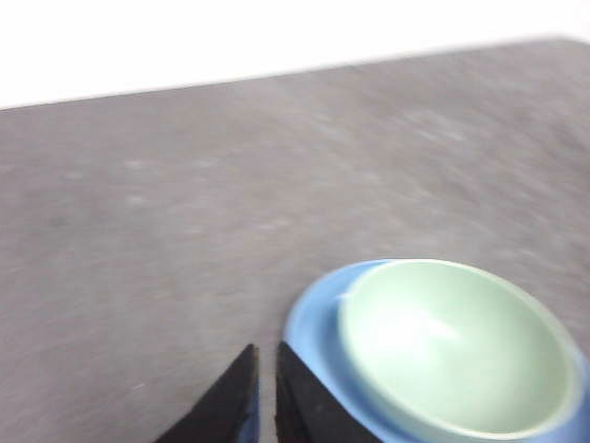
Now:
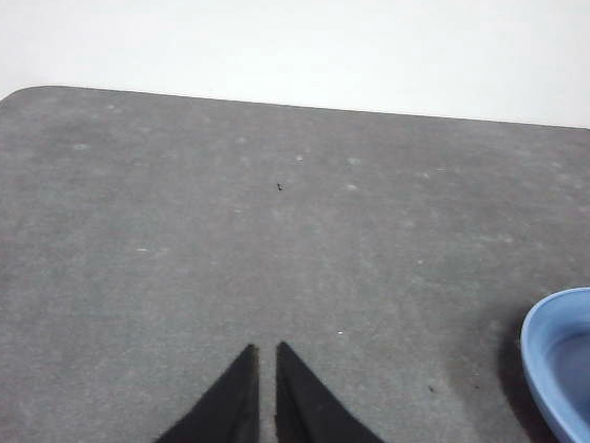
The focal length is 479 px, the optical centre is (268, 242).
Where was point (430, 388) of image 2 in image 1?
hidden
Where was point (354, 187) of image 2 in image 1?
[140, 199]
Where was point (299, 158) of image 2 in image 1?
[75, 175]
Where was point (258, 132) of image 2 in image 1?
[23, 150]
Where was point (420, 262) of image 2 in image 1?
[209, 276]
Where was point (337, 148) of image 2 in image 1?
[116, 151]
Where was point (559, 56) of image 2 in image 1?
[309, 4]
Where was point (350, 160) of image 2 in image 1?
[131, 163]
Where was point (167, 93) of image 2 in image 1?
out of view
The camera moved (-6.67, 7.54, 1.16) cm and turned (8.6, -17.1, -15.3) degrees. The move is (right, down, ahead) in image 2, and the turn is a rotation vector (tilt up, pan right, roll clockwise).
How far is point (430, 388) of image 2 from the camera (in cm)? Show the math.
Match in image 1: hidden, so can't triangulate
Depth by eye ≈ 27.8 cm
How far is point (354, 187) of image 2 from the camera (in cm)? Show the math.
Match in image 1: (140, 199)
Lens distortion: small
Corrected for the turn = (140, 199) rotated by (-8.6, 17.1, 15.3) degrees = (291, 259)
Shift in y = 259 − 187 = 72 px
Pixels from centre = 259 − 242 = 17 px
Depth = (focal length × move down − pixels from centre × move ahead) ÷ shift = (479 × 7.54 − 17 × 1.16) ÷ 72 = (3611.66 − 19.72) ÷ 72 = 3591.94 ÷ 72 = 49.9 cm
